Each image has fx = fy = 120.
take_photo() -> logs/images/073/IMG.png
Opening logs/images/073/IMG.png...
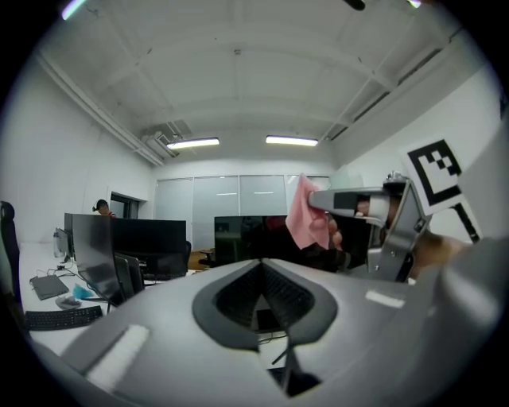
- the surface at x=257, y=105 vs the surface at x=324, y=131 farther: the surface at x=324, y=131
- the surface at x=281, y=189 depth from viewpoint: 2.98 m
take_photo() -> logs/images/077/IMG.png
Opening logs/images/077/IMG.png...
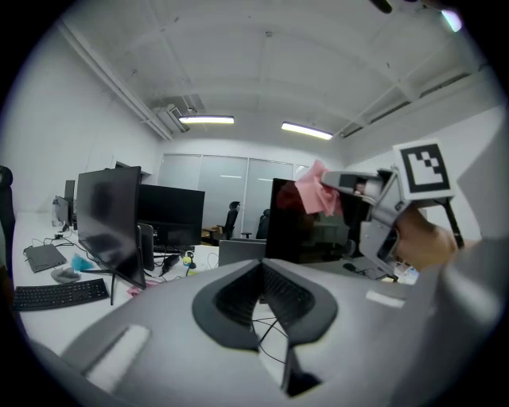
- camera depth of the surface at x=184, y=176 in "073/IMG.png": 2.85 m
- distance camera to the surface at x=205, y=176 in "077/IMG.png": 2.76 m
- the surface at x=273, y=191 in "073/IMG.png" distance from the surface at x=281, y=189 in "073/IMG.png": 0.24 m
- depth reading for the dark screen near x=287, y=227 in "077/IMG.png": 0.31 m
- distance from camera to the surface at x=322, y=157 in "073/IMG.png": 3.21 m
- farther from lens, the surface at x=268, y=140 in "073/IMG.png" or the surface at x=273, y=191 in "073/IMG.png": the surface at x=273, y=191 in "073/IMG.png"
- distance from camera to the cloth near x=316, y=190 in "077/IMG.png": 0.20 m
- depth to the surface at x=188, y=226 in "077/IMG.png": 0.71 m
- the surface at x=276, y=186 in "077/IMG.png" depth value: 0.31 m
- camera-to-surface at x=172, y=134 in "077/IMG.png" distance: 2.71 m
